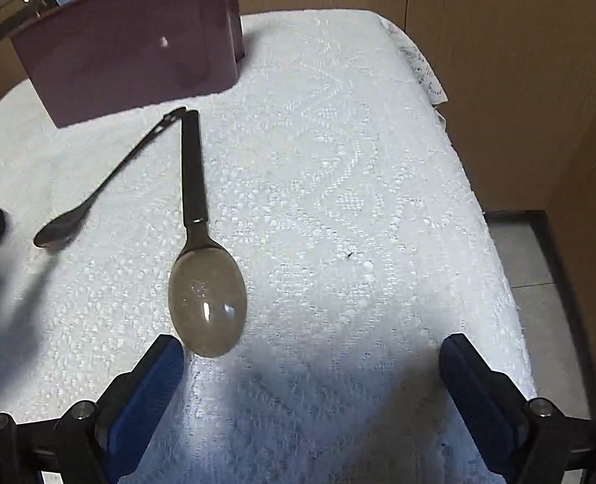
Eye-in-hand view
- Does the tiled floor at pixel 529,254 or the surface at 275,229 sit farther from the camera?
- The tiled floor at pixel 529,254.
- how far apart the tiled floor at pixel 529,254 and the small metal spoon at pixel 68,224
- Approx. 894 millimeters.
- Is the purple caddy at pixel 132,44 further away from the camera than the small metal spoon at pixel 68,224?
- Yes.
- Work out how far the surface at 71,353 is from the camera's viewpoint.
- Approx. 122 millimeters.
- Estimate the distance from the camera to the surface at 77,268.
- Approx. 149 millimeters.
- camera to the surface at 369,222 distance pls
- Approx. 151 millimeters.
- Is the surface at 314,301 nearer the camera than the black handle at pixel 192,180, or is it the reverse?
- The surface at 314,301.
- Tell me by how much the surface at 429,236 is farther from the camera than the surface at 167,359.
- Approx. 43 millimeters.
